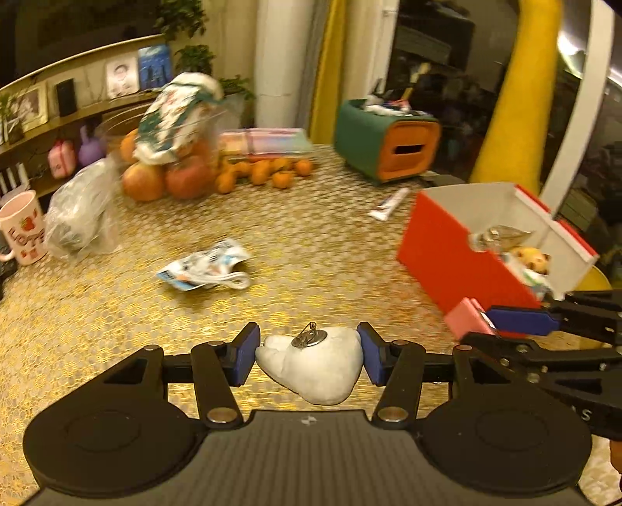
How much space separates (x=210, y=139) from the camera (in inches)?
18.18

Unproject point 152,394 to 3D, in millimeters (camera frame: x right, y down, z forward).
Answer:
(-41, 35, 63)

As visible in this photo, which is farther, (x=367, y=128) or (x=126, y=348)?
(x=367, y=128)

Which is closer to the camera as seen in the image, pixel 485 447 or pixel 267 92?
pixel 485 447

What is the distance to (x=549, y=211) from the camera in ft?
1.210

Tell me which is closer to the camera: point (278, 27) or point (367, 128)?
point (367, 128)

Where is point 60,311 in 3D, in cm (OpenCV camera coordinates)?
(-31.8, 6.7, 26.7)

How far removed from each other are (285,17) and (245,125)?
75.4cm

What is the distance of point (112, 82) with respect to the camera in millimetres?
1190

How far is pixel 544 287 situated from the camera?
0.259m

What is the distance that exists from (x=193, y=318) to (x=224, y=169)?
306 mm

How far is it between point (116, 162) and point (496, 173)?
795 mm

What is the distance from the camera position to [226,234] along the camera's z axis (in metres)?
0.405

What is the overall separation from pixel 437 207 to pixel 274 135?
39.7 centimetres

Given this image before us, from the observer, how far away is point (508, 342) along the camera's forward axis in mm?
129

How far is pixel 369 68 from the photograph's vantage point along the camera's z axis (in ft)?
4.437

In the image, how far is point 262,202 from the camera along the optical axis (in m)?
0.475

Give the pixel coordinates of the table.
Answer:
(311, 241)
